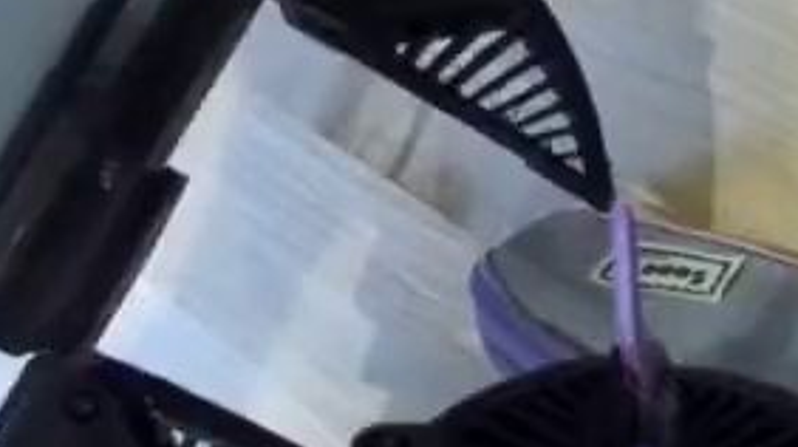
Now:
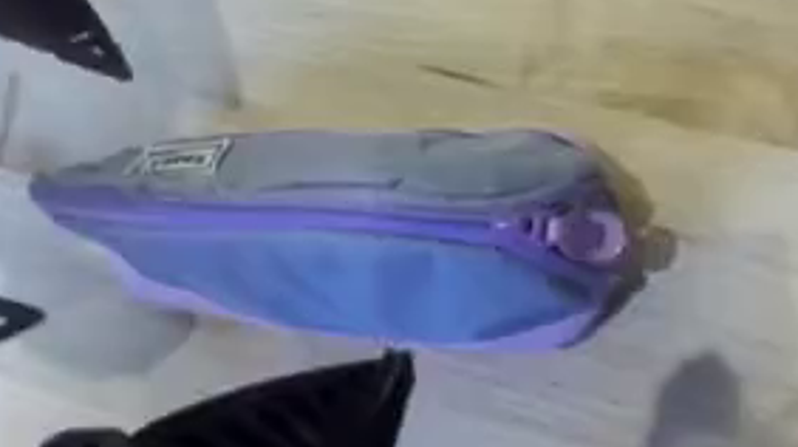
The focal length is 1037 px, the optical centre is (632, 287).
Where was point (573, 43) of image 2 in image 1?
out of view
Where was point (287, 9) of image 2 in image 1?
out of view
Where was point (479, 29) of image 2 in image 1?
out of view
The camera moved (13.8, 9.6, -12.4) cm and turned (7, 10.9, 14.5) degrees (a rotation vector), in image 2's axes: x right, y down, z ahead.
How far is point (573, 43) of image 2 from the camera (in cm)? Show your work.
Same point in image 1: out of view, so can't triangulate
Depth by eye ≈ 43.3 cm
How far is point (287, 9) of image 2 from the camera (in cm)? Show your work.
Same point in image 1: out of view, so can't triangulate
Depth by eye ≈ 46.2 cm
